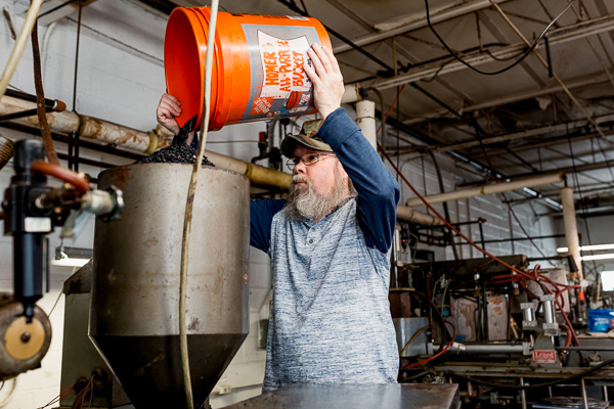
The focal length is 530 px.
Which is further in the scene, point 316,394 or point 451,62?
point 451,62

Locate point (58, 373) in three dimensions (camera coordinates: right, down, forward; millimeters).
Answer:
(-1252, 854, 2668)

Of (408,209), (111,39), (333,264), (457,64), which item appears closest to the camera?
(333,264)

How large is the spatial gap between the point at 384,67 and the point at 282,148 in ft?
10.2

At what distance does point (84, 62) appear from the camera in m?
3.04

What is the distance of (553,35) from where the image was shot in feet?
11.7

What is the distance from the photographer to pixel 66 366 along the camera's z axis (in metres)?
1.25

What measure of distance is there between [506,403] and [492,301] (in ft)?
3.49

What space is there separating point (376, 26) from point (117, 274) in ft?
11.2

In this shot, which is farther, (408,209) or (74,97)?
(408,209)

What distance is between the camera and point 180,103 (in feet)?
4.40

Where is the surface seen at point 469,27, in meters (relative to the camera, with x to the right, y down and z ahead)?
(1.24, -1.35, 4.03)

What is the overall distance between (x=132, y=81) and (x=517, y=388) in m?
2.95

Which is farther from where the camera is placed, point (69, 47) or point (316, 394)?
point (69, 47)

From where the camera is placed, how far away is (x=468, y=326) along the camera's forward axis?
4.40 metres

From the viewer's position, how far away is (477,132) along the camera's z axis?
5.84 meters

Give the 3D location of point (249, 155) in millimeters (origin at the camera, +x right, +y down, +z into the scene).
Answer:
(-459, -386, 4195)

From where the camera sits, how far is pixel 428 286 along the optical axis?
402 cm

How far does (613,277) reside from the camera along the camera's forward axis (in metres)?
9.54

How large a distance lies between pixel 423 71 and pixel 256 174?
1517mm

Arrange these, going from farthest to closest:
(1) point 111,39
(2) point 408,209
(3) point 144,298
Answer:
(2) point 408,209 → (1) point 111,39 → (3) point 144,298

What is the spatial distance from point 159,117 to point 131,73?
7.33 ft

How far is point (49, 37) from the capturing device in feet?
9.48
